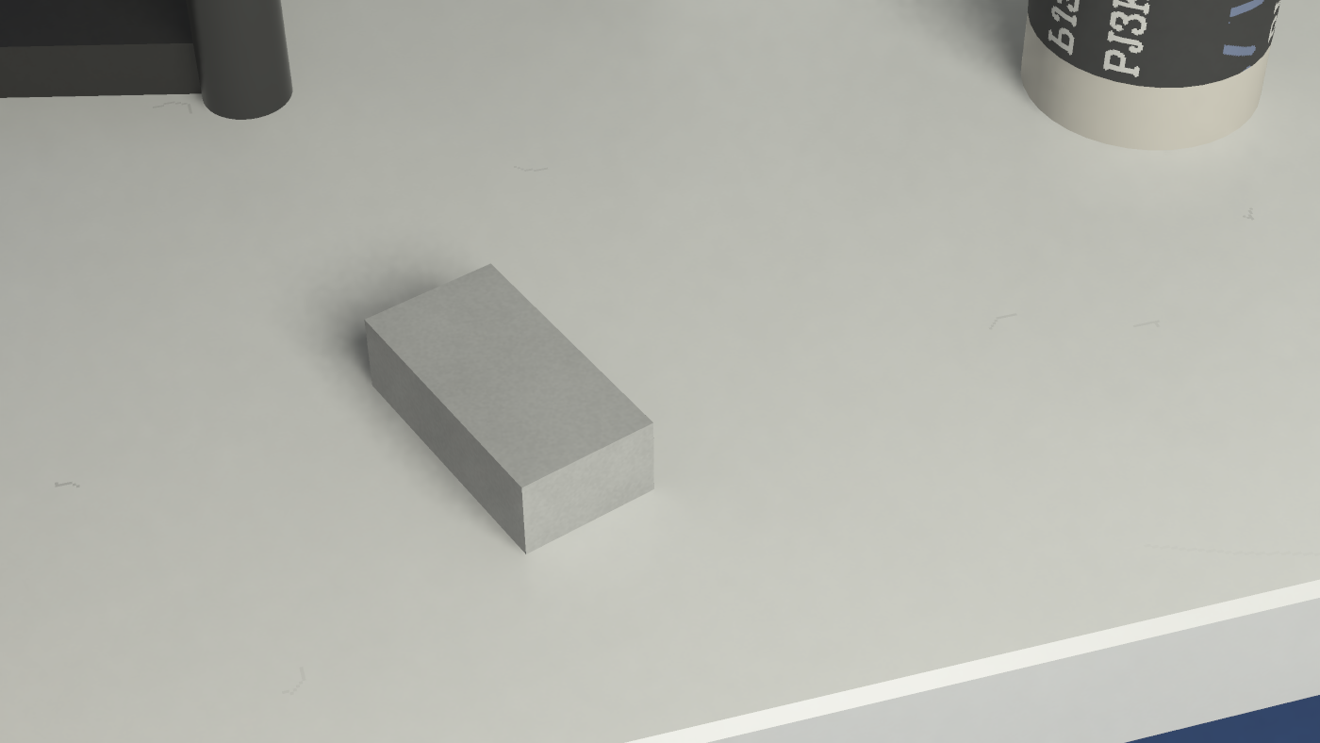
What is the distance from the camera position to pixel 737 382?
0.41 metres

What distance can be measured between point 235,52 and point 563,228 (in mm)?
75

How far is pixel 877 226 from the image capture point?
44.7 cm

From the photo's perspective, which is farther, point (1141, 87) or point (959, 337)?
point (1141, 87)

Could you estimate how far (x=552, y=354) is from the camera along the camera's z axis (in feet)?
1.31

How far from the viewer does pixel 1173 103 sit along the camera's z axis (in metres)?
0.46

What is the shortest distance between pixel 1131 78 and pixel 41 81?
215 millimetres

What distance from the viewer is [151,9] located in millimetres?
480

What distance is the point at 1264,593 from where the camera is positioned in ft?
1.24

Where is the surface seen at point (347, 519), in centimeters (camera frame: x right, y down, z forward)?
(-5.2, 2.4, 39.2)

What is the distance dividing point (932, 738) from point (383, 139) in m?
0.17

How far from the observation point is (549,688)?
36.5cm

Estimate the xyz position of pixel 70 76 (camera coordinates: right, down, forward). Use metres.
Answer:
(-0.118, -0.059, 0.476)

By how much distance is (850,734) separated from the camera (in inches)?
14.51

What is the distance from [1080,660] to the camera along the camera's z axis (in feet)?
1.22

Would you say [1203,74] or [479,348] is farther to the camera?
[1203,74]

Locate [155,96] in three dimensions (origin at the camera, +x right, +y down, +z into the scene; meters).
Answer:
(-0.102, -0.055, 0.479)

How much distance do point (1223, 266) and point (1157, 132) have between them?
0.04m

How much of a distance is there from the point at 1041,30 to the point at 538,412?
0.14 meters

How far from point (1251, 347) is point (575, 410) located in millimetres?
124

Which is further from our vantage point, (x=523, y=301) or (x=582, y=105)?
(x=582, y=105)
